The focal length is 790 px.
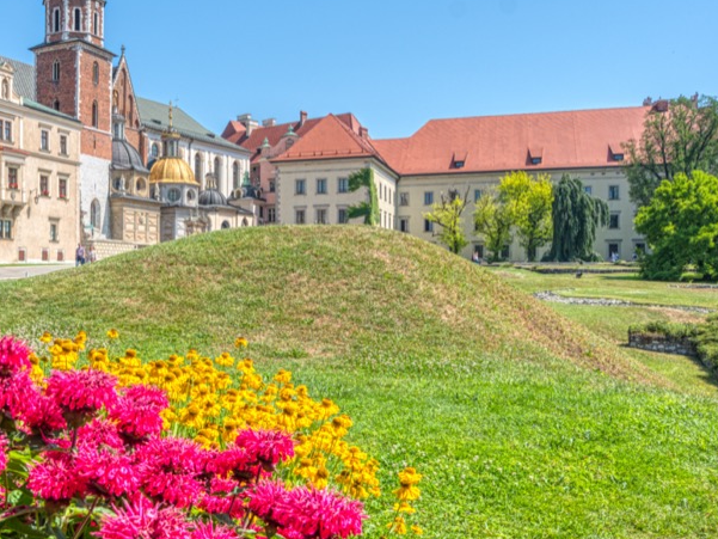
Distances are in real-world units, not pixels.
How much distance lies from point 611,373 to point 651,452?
6.15 metres

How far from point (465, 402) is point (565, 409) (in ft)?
3.47

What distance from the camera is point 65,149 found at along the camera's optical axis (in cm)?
5142

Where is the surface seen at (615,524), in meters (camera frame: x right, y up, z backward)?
(1.67, -1.68, -5.85)

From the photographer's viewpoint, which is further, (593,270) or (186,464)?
(593,270)

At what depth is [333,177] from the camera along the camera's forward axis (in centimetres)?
7171

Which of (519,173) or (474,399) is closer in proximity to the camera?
(474,399)

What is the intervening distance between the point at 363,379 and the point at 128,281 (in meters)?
6.07

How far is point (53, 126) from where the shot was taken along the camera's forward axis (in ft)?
164

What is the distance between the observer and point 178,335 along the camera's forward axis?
486 inches

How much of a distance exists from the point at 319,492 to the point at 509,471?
4954 millimetres

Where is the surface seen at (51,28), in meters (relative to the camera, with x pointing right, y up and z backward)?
(-25.32, 19.91, -61.38)

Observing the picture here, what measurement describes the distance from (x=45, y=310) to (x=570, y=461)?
932cm

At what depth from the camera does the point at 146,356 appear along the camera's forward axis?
35.4ft

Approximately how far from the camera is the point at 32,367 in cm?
358

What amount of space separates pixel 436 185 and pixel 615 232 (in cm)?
1668

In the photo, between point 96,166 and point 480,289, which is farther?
point 96,166

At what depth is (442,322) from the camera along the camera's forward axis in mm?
13869

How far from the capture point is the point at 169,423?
187 inches

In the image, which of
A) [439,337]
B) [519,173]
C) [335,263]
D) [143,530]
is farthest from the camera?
[519,173]

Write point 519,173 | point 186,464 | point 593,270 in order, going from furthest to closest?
point 519,173 → point 593,270 → point 186,464

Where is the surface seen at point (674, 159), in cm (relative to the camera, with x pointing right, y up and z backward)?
(2416, 879, -6578)

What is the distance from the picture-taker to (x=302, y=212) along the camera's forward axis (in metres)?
73.1
